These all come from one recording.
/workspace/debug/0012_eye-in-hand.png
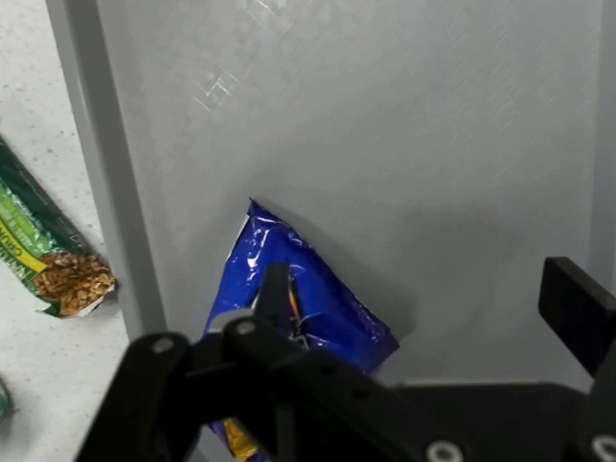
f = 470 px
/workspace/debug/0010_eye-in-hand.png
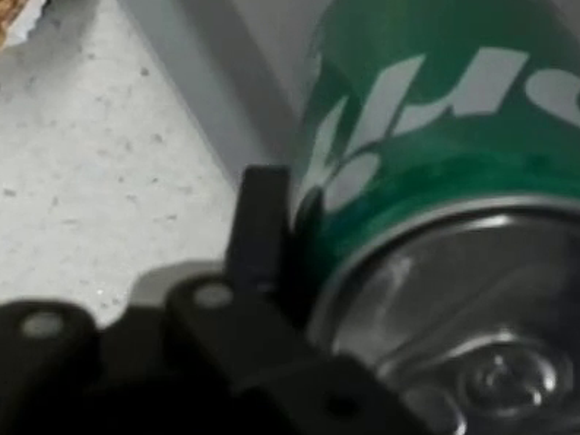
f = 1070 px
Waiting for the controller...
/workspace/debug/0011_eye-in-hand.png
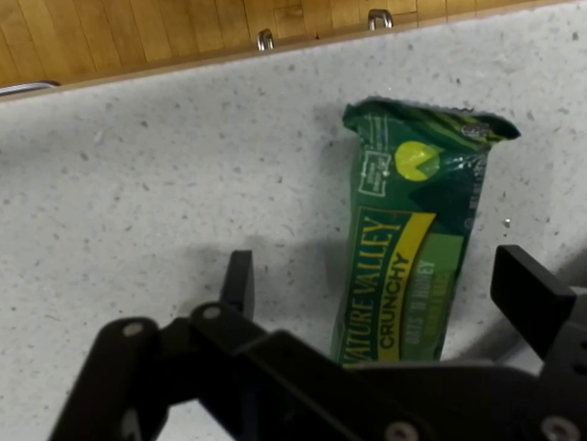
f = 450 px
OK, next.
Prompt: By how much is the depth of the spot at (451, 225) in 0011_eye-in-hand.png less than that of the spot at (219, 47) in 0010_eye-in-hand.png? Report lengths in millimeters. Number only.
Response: 89

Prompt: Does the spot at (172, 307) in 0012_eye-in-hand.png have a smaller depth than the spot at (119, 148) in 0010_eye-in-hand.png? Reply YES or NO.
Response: NO

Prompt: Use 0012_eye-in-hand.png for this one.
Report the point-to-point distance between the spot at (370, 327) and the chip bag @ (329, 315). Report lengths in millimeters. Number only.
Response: 24

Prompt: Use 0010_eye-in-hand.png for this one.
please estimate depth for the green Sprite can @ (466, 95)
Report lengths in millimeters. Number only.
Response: 153

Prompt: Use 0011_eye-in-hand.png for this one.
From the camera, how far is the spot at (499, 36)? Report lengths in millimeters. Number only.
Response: 142

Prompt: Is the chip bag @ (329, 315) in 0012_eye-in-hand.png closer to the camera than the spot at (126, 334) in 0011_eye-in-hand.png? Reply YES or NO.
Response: NO

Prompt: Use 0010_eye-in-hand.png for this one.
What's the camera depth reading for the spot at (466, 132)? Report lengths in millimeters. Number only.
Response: 144

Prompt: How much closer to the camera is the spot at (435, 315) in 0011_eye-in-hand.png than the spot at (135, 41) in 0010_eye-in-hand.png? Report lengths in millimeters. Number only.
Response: 90

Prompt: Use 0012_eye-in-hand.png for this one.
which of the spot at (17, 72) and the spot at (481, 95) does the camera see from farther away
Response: spot at (17, 72)

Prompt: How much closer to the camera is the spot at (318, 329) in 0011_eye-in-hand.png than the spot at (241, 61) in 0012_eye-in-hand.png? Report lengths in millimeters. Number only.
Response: 68

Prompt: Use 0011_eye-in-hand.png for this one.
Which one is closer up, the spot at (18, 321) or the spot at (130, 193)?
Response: spot at (130, 193)

